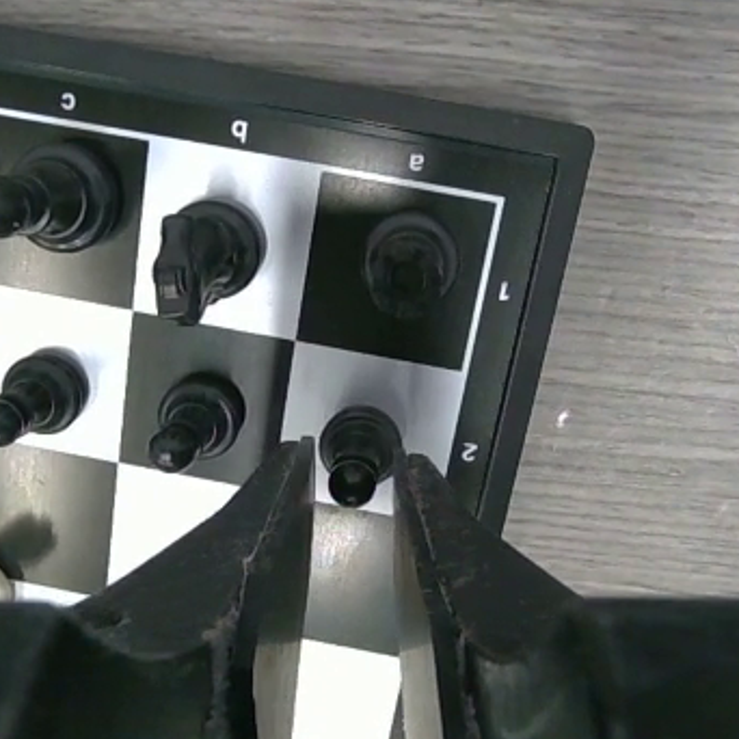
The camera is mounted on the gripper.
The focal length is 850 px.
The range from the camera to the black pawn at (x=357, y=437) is 0.156 m.
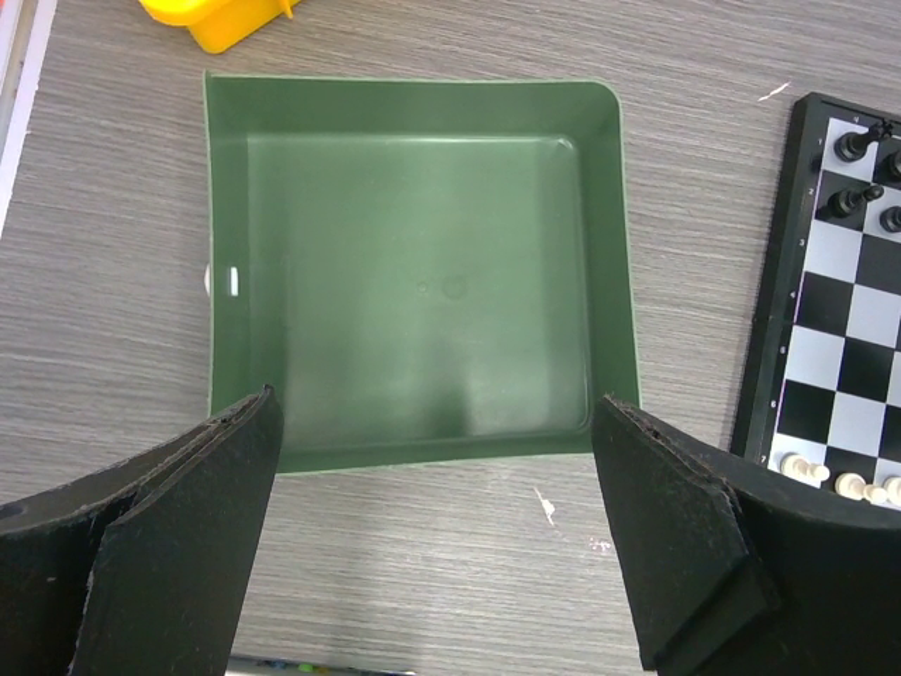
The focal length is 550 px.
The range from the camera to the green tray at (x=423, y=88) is 0.265 m.
